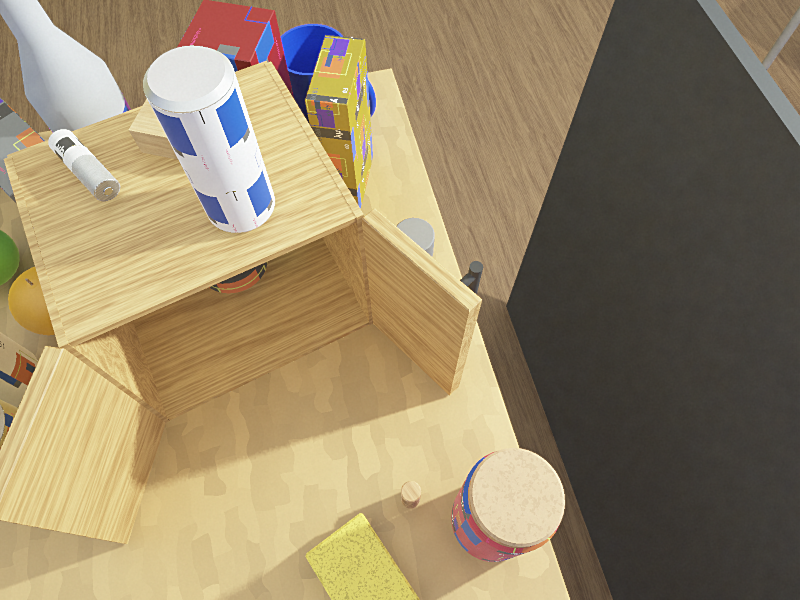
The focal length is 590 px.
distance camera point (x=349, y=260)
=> about 579 mm
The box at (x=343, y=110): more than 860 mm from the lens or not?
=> nope
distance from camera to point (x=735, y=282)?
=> about 703 mm
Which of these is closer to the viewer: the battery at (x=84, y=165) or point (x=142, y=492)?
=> the battery at (x=84, y=165)
